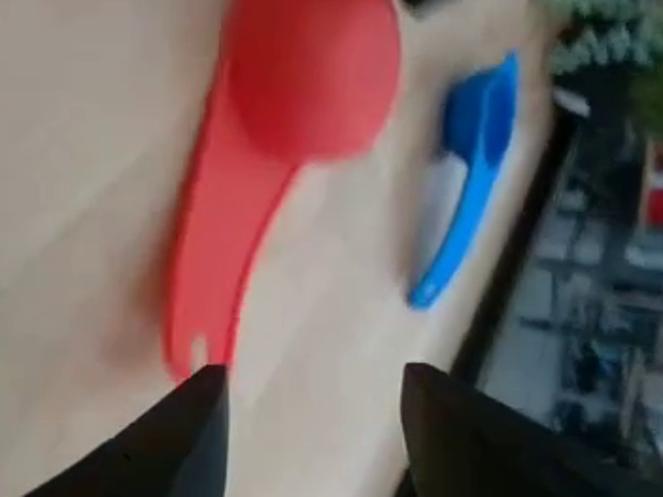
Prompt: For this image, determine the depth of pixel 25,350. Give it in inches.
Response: Maybe 4.6 in.

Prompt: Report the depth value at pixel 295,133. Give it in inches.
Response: I'd say 6.5 in.

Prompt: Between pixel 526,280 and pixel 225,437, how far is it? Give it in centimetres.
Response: About 39.1 cm, straight-line.

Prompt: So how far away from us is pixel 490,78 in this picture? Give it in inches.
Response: Roughly 11.9 in from the viewpoint.

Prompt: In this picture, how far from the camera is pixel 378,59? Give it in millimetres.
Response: 167 mm, roughly.

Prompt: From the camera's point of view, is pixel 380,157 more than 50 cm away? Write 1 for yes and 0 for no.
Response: 0

